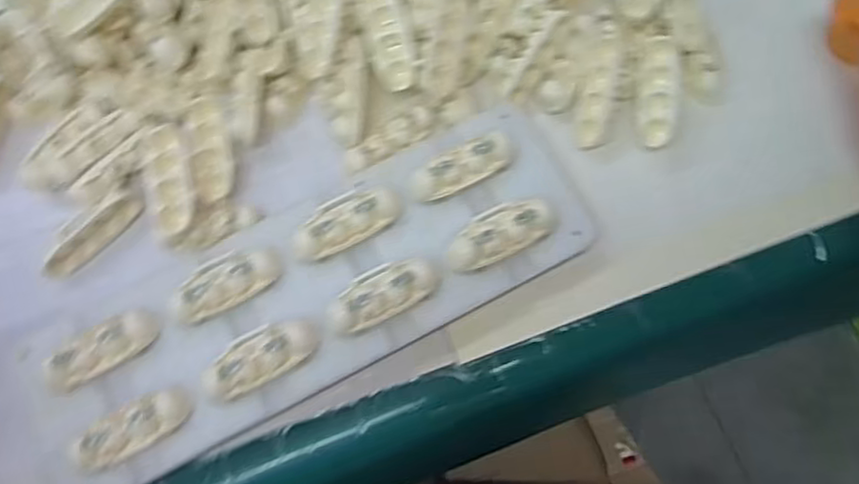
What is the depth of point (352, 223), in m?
0.373
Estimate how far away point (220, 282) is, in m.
0.364
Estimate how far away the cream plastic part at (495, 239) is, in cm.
37.7
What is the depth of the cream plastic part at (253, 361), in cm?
36.0
